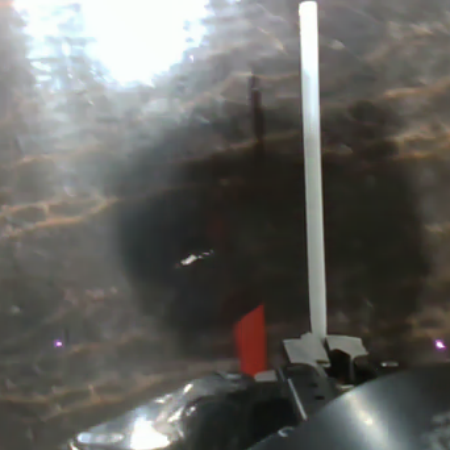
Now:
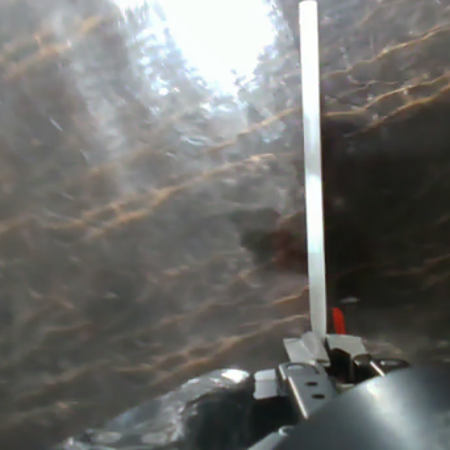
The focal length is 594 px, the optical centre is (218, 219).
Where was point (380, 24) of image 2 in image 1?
[392, 62]
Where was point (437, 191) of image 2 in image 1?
[411, 254]
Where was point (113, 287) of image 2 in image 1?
[23, 303]
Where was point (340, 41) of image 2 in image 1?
[345, 70]
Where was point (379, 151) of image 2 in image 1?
[361, 201]
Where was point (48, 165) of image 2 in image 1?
out of view
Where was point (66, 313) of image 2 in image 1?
out of view
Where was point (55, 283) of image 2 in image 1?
out of view
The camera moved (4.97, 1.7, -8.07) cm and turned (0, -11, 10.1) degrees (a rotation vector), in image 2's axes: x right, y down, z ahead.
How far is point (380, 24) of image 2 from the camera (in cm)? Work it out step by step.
Match in image 1: (392, 62)
Lens distortion: small
Corrected for the turn = (392, 62) rotated by (0, 11, -10.1) degrees = (490, 10)
Parallax in x = 490 - 380 = 110 px
Pixels from centre = 490 - 218 = 272 px
Depth = (focal length * move right - pixels from centre * move ahead) / parallax = (594 * 4.97 - 272 * (-8.07)) / 110 = (2952.18 - (-2195.04)) / 110 = 5147.22 / 110 = 46.8 cm
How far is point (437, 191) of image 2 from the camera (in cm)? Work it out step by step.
Match in image 1: (411, 254)
Lens distortion: small
Corrected for the turn = (411, 254) rotated by (0, 11, -10.1) degrees = (550, 209)
Parallax in x = 550 - 437 = 113 px
Pixels from centre = 550 - 218 = 332 px
Depth = (focal length * move right - pixels from centre * move ahead) / parallax = (594 * 4.97 - 332 * (-8.07)) / 113 = (2952.18 - (-2679.24)) / 113 = 5631.42 / 113 = 49.8 cm
